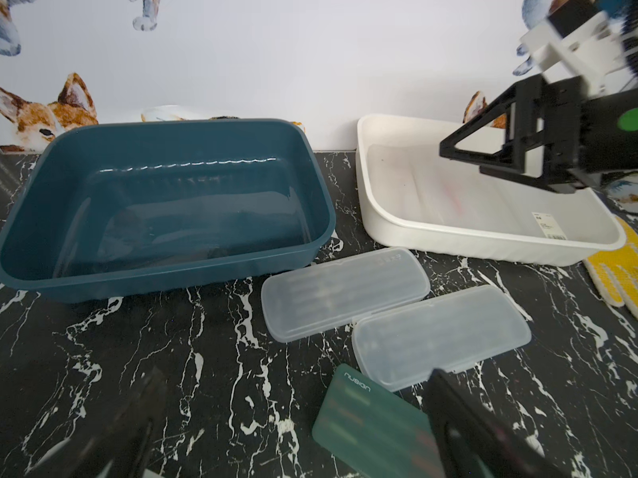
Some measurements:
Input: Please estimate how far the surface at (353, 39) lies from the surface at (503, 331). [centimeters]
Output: 43.7 cm.
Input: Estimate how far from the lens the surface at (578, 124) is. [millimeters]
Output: 212 mm.
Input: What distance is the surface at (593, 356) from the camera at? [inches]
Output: 14.1 in.
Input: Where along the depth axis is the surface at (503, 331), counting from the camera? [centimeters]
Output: 33.9 cm.
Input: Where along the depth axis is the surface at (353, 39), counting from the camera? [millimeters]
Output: 420 mm.
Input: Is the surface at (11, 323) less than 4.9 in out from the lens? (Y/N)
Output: N.
